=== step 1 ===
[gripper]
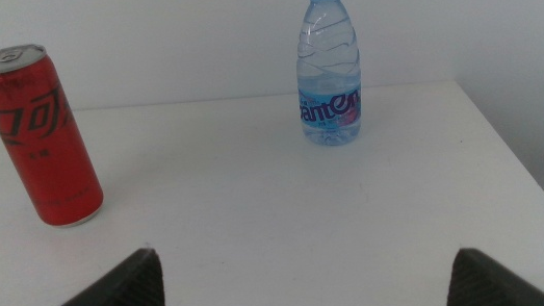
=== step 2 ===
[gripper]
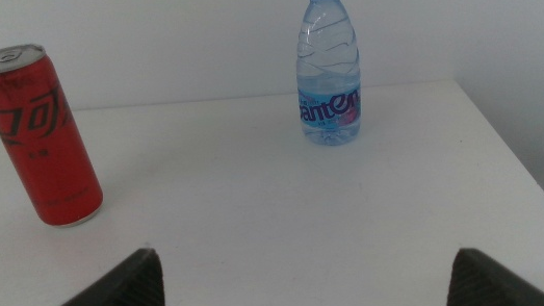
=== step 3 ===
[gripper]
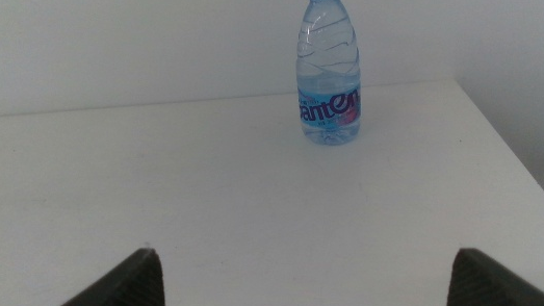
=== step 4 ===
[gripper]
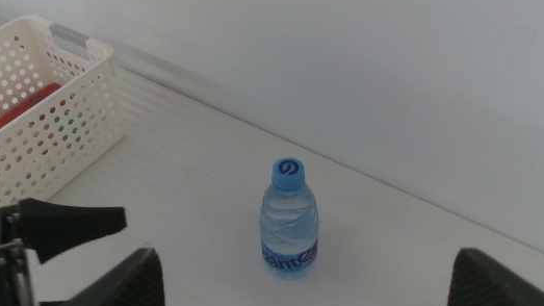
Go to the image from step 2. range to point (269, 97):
62.9 centimeters
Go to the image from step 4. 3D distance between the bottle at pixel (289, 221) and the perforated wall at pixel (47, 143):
32.7 centimeters
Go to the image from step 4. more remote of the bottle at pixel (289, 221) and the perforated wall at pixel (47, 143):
the perforated wall
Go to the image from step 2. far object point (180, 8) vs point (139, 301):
point (180, 8)
